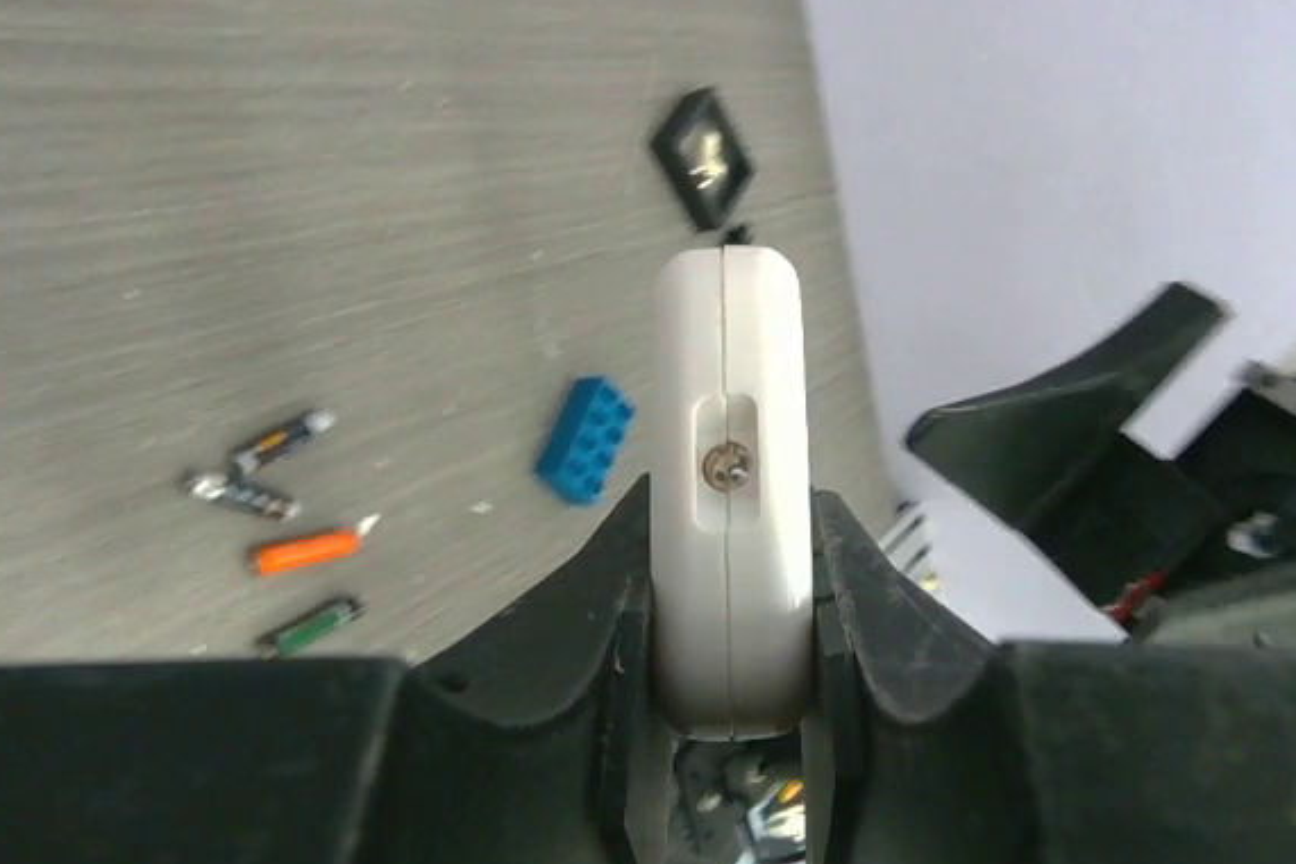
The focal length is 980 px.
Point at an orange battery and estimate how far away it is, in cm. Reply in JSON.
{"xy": [327, 547], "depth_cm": 39.7}
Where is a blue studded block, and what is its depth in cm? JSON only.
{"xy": [593, 422], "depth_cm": 52.6}
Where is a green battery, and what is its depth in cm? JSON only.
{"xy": [339, 611], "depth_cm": 40.2}
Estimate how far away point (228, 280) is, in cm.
37.9
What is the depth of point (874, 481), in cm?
85.3
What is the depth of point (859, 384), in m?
0.845
